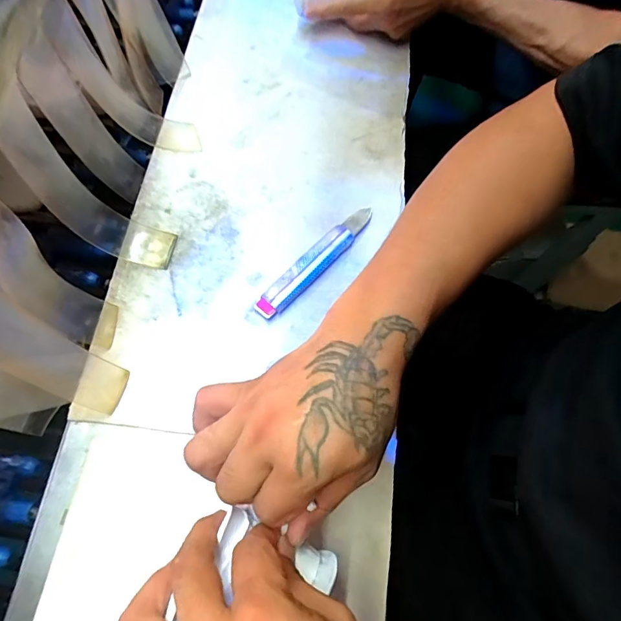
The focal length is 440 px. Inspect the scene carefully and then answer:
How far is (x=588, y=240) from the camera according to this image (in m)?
0.912

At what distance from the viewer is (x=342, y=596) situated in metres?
0.341

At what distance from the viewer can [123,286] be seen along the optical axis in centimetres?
44.2

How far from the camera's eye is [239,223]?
0.470 m

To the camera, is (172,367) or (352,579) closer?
(352,579)

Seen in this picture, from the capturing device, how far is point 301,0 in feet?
1.767

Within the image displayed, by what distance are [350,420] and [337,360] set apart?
0.036 m

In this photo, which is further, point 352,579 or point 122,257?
point 122,257

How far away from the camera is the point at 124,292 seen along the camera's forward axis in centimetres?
44.0

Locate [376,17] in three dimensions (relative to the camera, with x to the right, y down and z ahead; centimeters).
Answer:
(7.9, -34.9, 51.9)

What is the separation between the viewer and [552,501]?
337 millimetres

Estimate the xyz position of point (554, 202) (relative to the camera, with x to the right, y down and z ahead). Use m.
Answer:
(0.167, -0.074, 0.299)

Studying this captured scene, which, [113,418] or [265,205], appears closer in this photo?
[113,418]

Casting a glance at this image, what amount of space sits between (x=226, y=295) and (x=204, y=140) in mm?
204

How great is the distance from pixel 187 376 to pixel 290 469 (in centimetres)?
21.2

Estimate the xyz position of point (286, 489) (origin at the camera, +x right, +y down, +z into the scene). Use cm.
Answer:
(-1.3, 9.5, 23.2)

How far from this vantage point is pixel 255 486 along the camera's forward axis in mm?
247

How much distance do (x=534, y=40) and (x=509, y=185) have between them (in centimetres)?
29.6

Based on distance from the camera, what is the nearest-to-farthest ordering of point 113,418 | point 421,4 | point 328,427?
point 328,427 < point 113,418 < point 421,4

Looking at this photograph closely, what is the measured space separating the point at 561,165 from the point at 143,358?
1.226ft

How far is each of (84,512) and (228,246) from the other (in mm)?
276

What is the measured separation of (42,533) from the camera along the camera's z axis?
14.19 inches

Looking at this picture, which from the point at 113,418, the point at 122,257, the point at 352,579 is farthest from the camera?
the point at 122,257
